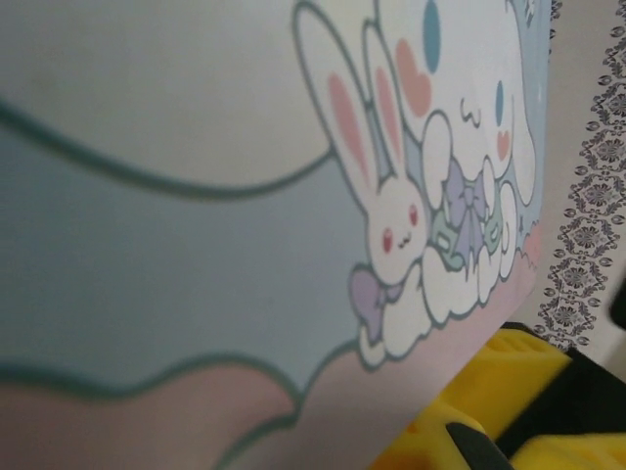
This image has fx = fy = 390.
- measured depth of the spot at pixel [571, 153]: 53.4 centimetres.
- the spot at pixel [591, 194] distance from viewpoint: 52.8 centimetres.
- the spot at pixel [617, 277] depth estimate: 52.5 centimetres.
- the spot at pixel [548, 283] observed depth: 56.7 centimetres.
